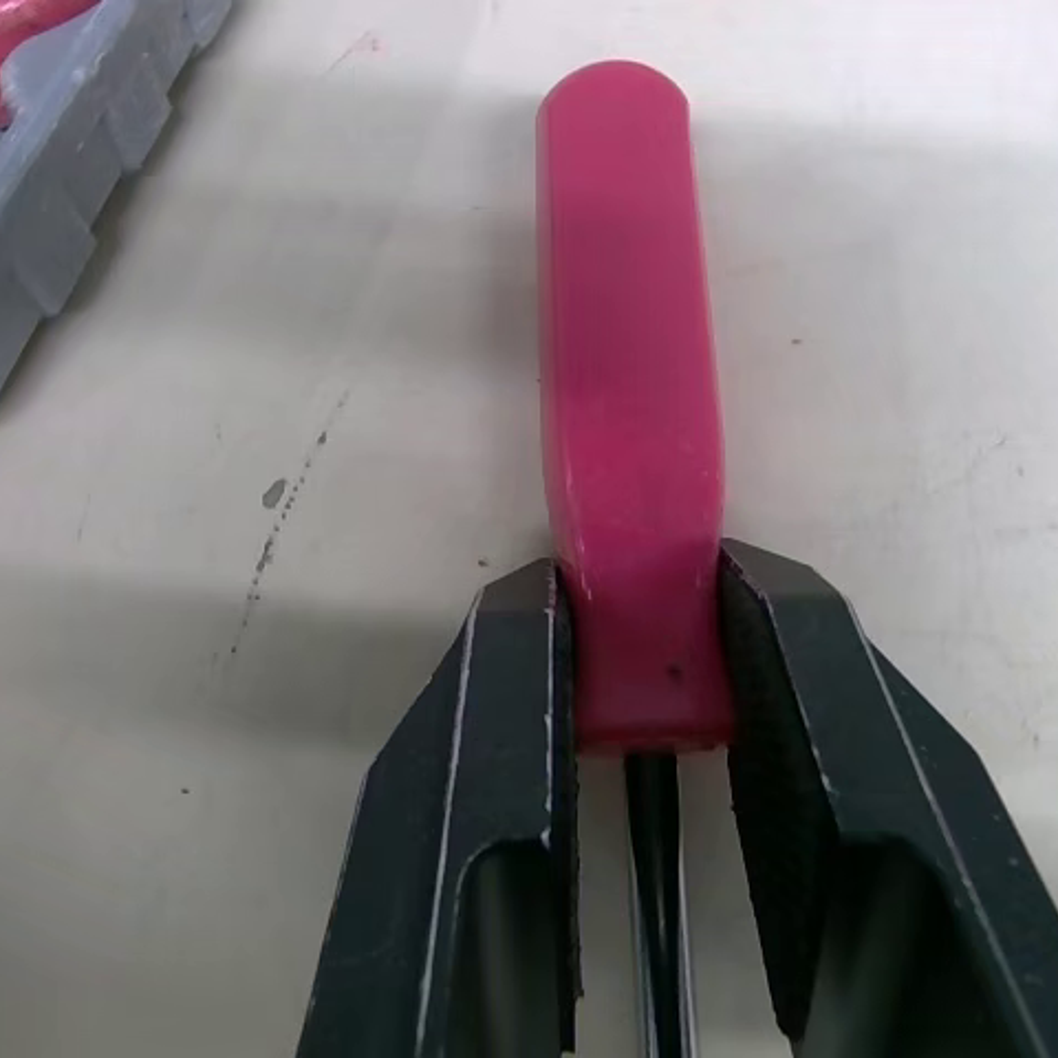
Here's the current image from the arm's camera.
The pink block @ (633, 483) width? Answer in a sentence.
The pink block @ (633, 483) has a width of 1.9 cm.
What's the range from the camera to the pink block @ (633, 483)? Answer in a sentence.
The range from the camera to the pink block @ (633, 483) is 9.1 cm.
